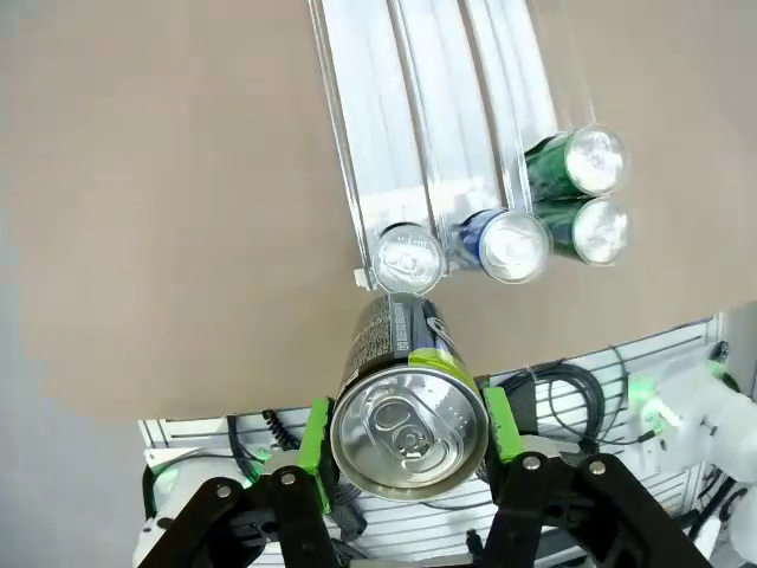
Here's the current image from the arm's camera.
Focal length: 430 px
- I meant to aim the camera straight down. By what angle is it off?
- 11°
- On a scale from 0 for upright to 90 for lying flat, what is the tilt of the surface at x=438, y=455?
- 88°
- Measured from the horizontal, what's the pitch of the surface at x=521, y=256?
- 2°
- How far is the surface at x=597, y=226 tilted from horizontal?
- 3°
